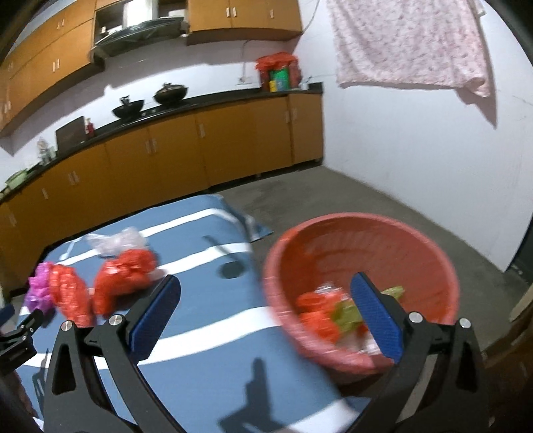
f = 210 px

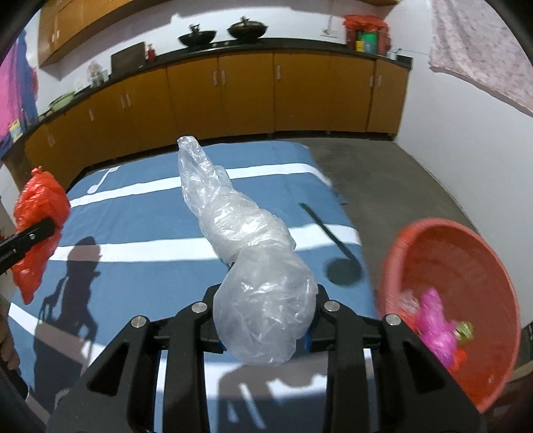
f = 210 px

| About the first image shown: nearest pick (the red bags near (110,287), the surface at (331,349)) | The surface at (331,349). |
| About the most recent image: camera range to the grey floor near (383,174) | 120.7 cm. |
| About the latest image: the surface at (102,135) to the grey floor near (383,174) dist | 225.1 cm. |
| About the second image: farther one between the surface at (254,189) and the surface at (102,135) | The surface at (102,135). |
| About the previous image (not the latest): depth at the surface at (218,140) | 151.4 cm. |
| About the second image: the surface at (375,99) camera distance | 130.5 cm. |
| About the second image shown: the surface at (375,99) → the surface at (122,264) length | 183.6 cm. |
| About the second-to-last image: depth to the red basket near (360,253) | 37.5 cm. |
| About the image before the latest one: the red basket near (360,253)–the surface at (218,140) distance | 144.2 cm. |
